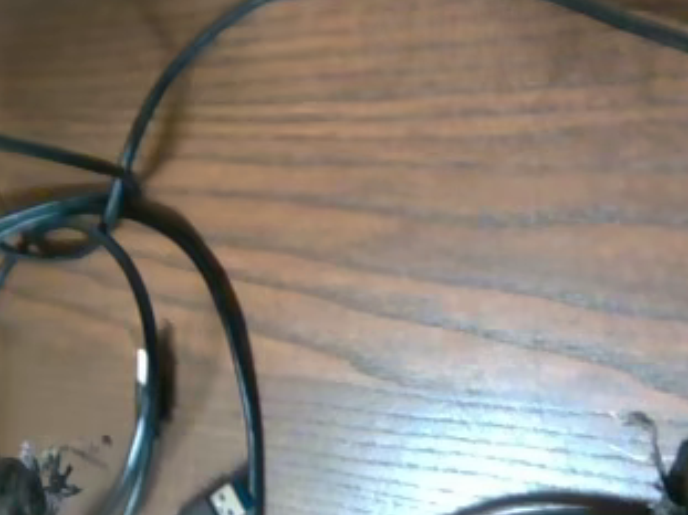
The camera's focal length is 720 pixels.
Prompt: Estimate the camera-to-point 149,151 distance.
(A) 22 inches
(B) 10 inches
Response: (B) 10 inches

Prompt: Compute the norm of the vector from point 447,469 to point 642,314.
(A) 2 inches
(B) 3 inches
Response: (B) 3 inches

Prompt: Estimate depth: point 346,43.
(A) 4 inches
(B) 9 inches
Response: (B) 9 inches

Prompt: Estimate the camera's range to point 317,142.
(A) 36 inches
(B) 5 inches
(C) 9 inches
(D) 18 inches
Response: (C) 9 inches

